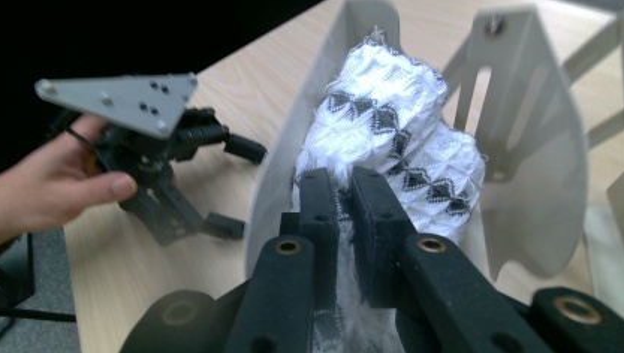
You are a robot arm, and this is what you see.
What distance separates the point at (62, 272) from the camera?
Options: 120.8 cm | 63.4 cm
120.8 cm
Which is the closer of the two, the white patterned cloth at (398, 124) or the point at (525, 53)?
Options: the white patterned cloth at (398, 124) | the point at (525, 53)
the white patterned cloth at (398, 124)
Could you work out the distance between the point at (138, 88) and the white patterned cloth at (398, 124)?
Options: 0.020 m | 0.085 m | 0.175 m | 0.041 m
0.175 m
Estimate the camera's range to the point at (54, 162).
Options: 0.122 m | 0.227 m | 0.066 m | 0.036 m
0.227 m
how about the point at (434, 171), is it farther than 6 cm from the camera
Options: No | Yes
Yes
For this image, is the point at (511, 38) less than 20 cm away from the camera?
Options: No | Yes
Yes
